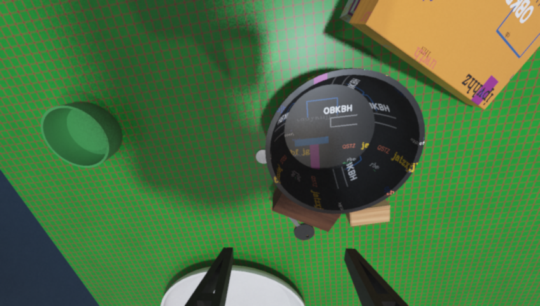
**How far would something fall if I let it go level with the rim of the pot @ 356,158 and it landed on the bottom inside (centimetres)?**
About 5.7 cm.

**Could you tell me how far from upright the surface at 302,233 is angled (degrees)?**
About 89°.

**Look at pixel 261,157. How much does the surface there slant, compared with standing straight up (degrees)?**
About 90°.

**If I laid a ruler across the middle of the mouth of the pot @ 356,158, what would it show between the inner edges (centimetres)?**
About 12.5 cm.

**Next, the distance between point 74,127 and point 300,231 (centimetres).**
About 29.9 cm.

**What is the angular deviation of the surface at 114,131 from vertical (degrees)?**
About 7°.

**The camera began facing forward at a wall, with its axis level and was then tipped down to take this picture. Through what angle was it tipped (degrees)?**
About 66°.

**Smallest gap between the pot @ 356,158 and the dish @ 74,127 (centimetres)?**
About 16.5 cm.

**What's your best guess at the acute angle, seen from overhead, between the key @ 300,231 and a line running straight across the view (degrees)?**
About 36°.

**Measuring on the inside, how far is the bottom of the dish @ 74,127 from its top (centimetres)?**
About 2.4 cm.

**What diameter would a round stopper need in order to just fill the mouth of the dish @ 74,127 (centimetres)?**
About 6.3 cm.

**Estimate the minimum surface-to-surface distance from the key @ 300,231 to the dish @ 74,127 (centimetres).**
About 21.5 cm.

